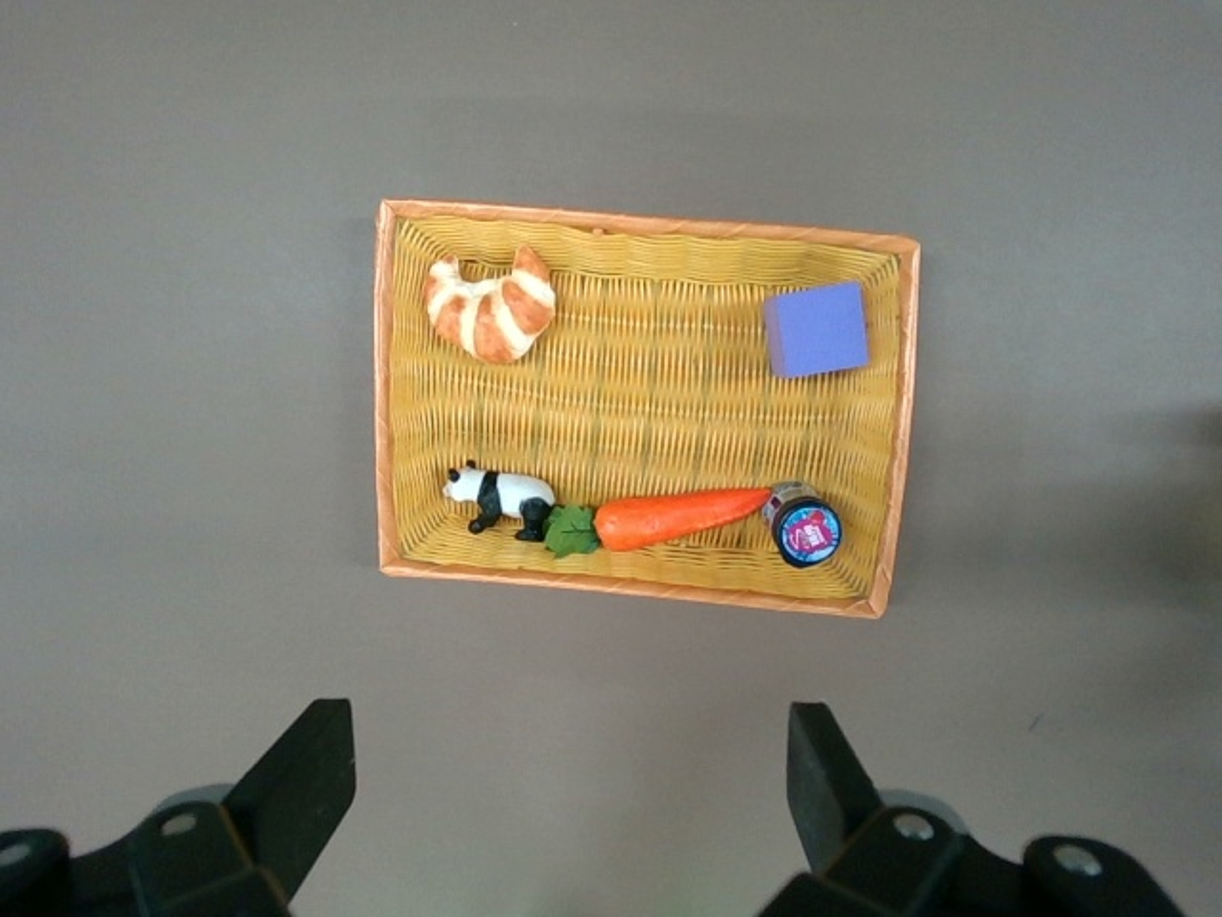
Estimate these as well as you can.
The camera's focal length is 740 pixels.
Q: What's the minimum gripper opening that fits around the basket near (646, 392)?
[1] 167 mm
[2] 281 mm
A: 2
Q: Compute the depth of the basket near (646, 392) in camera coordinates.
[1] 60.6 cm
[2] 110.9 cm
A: 1
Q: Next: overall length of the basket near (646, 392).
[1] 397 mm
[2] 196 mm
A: 1
